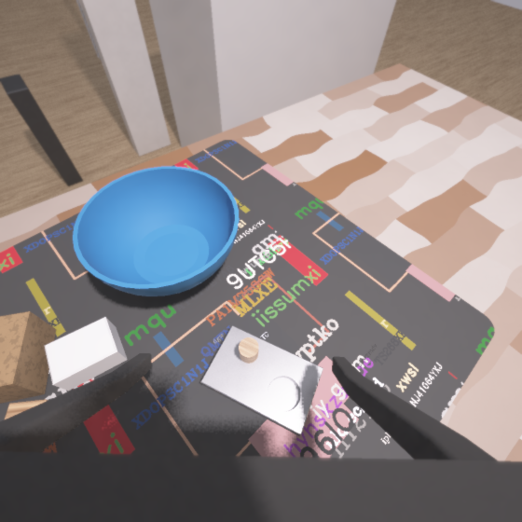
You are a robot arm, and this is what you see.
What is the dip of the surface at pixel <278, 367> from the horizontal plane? 0 deg
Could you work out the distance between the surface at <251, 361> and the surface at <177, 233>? 13 cm
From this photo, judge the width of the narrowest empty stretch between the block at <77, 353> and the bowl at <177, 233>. 2 cm
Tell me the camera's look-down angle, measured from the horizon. 56 deg
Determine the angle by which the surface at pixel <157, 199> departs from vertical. 30 deg
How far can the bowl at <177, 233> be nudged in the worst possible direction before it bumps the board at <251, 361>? 4 cm
